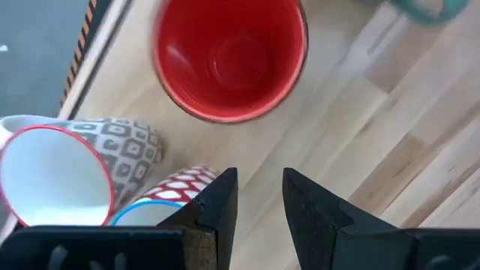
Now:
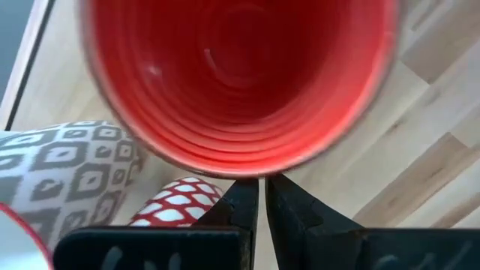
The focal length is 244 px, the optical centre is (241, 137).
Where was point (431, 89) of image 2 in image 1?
[389, 98]
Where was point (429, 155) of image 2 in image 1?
[396, 152]
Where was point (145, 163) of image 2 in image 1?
[166, 153]
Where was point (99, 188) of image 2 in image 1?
[138, 152]
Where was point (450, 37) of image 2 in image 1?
[398, 59]
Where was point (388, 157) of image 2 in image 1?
[363, 154]
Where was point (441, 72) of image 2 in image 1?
[395, 84]
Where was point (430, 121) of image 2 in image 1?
[393, 123]
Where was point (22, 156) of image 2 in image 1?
[95, 122]
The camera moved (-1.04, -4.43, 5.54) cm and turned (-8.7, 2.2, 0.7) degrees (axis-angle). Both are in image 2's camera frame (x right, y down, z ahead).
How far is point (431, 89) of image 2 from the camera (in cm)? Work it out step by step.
In image 1: (389, 98)
Lens distortion: small
With the camera's turn undone = (389, 98) rotated by (8.7, -2.2, -0.7) degrees = (381, 58)
Shift in x = 381 − 431 = -50 px
Pixels from centre = 381 − 241 = 140 px
Depth = (focal length × move right − pixels from centre × move ahead) / shift = (244 × (-1.04) − 140 × 5.54) / (-50) = (-253.76 − 775.6) / (-50) = -1029.36 / (-50) = 20.6 cm
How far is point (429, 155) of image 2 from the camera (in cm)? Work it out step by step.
In image 1: (396, 152)
Lens distortion: small
With the camera's turn undone = (396, 152) rotated by (8.7, -2.2, -0.7) degrees = (383, 113)
Shift in x = 383 − 429 = -46 px
Pixels from centre = 383 − 241 = 142 px
Depth = (focal length × move right − pixels from centre × move ahead) / shift = (244 × (-1.04) − 142 × 5.54) / (-46) = (-253.76 − 786.68) / (-46) = -1040.44 / (-46) = 22.6 cm
